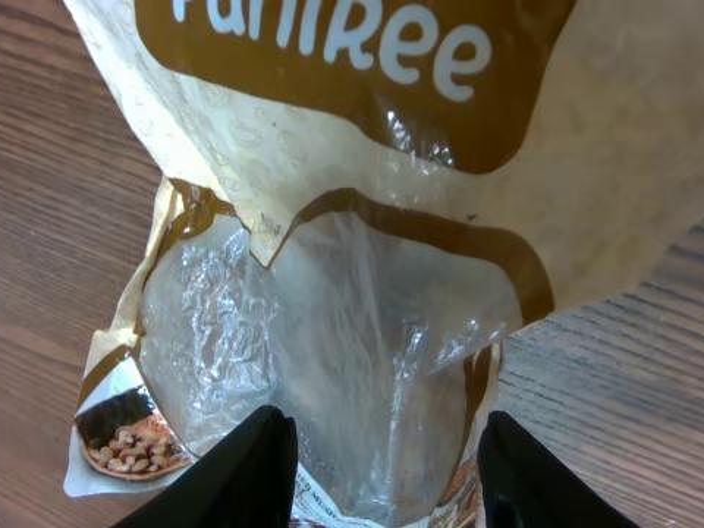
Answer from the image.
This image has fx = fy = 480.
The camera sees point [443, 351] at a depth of 97 millimeters.
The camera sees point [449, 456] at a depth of 119 millimeters.
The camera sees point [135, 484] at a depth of 175 millimeters.
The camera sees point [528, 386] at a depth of 133 millimeters.
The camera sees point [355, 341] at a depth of 105 millimeters.
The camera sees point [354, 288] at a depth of 96 millimeters.
